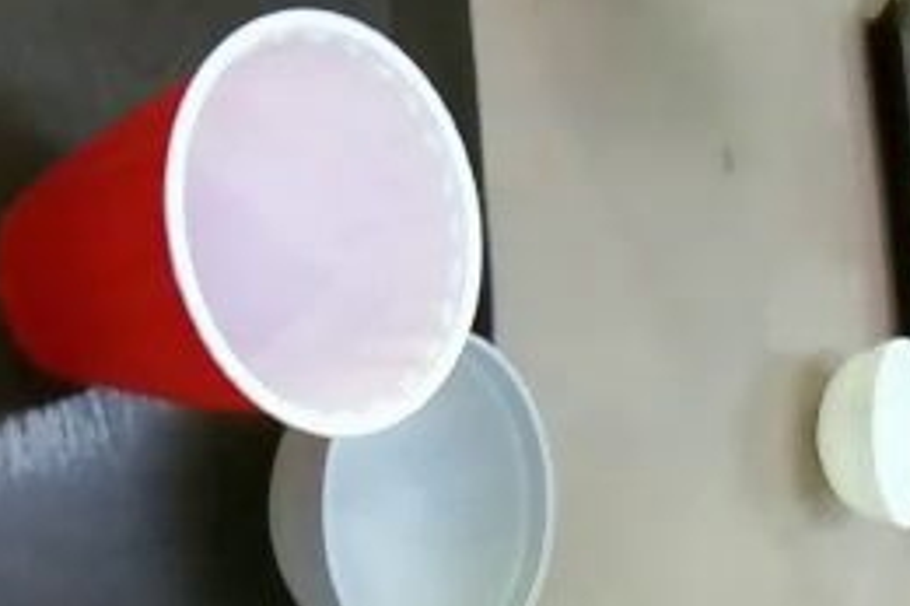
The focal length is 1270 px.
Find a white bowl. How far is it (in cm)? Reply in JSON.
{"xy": [876, 415], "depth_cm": 74.4}
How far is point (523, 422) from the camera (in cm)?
44.1
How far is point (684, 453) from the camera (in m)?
0.65
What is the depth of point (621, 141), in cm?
61.4
